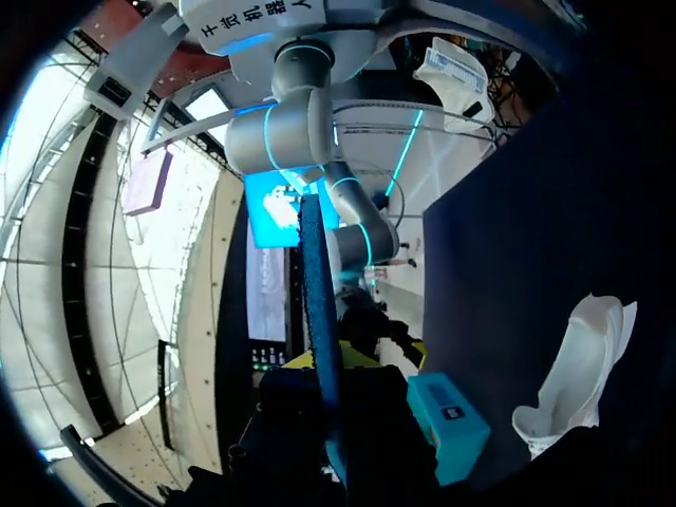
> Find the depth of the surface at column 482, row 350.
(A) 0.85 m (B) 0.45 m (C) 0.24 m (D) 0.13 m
B
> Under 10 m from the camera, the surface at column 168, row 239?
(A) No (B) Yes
B
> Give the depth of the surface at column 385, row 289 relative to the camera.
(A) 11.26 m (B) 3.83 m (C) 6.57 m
C
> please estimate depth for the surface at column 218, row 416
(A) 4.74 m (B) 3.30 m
A
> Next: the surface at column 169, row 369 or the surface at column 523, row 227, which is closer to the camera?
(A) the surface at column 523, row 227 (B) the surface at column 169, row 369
A
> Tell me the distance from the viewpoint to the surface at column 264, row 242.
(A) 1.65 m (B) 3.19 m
A
